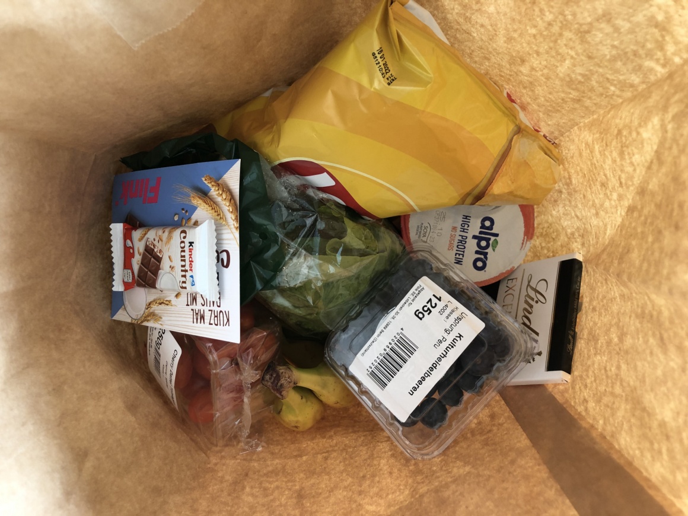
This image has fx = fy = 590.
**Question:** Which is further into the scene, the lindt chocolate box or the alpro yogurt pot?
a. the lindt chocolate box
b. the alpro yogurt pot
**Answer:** b.

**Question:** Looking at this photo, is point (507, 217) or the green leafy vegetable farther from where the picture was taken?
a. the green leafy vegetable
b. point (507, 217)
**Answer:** b.

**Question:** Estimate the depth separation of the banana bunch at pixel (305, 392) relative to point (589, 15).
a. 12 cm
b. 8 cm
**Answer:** a.

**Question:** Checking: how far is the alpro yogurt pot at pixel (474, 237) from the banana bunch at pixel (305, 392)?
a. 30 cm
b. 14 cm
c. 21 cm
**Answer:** c.

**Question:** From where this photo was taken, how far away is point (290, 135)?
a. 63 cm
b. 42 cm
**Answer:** b.

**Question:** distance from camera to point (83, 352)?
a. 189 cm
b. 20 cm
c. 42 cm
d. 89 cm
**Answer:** c.

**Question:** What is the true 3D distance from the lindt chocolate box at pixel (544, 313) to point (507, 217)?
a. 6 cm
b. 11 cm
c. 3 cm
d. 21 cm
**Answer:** b.

